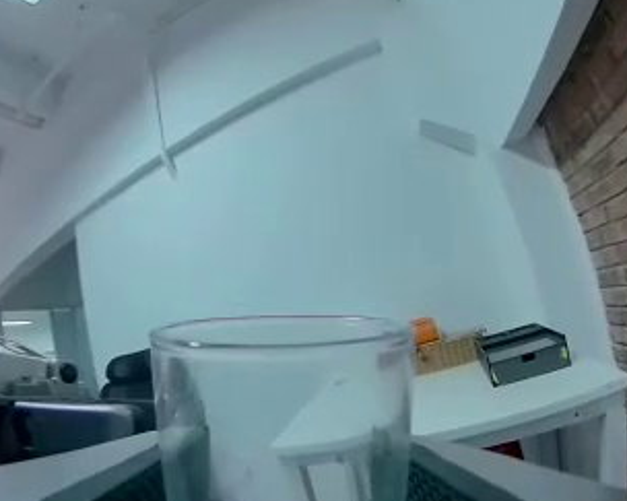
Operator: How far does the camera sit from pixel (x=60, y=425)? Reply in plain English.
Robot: The camera's distance to pixel (x=60, y=425) comes out to 137mm.
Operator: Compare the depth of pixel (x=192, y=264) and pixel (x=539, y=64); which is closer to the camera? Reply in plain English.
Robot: Depth-wise, of pixel (x=192, y=264) and pixel (x=539, y=64), the nearer is pixel (x=539, y=64).
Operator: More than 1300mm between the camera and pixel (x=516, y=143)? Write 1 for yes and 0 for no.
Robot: 0
